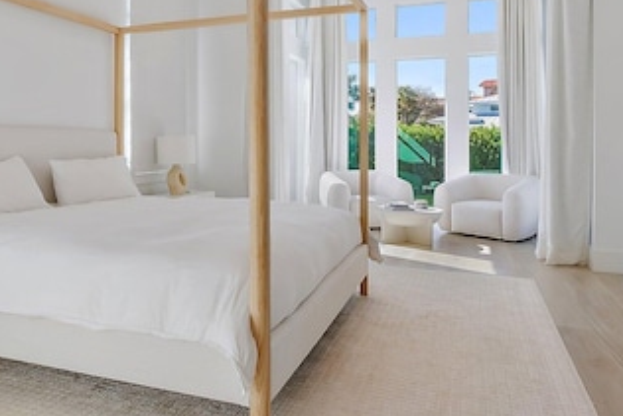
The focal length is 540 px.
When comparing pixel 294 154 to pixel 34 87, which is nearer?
pixel 34 87

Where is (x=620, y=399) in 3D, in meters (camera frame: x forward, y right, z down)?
(2.37, 1.20, 0.73)

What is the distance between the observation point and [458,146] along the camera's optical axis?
23.0 ft

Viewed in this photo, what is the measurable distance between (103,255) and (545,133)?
4084 millimetres

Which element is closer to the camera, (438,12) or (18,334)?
(18,334)

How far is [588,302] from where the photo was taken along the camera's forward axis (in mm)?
3705

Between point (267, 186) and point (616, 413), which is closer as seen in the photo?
point (267, 186)

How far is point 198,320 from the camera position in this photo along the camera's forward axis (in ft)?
5.81

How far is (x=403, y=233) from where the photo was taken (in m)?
5.42

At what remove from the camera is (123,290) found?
1845 millimetres

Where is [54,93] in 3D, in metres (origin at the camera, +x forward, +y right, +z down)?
(3.48, -1.76, -0.78)

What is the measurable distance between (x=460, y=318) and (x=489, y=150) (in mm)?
4181

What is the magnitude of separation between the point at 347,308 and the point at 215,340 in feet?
5.73

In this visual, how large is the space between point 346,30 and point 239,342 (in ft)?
19.1

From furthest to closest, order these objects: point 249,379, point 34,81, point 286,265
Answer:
point 34,81 > point 286,265 > point 249,379

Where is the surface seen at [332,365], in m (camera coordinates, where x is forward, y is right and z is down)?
(2.57, 0.08, 0.69)

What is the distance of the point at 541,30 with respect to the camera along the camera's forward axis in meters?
6.10

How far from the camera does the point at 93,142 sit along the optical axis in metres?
3.75

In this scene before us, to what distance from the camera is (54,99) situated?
348 cm

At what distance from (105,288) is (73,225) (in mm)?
614

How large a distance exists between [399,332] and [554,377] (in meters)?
0.76

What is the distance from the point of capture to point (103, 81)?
3985 mm

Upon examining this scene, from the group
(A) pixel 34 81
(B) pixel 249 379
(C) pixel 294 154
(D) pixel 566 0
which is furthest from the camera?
(C) pixel 294 154
